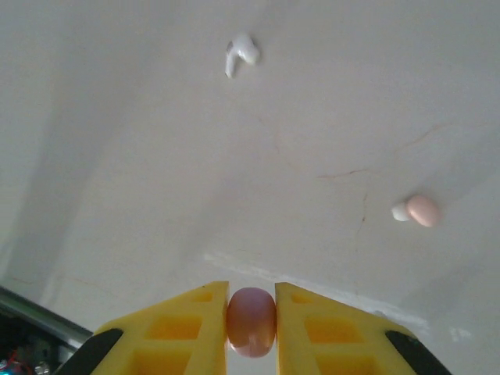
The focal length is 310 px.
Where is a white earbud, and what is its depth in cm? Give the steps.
Location: (240, 53)
Edge pixels: (226, 61), (256, 45)
Size in pixels = √((256 − 226)² + (61 − 45)²) = 34 px
Actual size ≈ 2.6 cm
Distance from the camera = focal length × actual size / size in pixels = 310 × 2.6 / 34 = 23.7 cm
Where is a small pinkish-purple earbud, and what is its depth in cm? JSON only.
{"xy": [250, 320], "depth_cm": 8.3}
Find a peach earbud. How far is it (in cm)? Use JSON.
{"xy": [423, 211], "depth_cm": 19.4}
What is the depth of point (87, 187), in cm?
31.9
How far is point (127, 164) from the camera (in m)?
0.296
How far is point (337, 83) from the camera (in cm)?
21.6
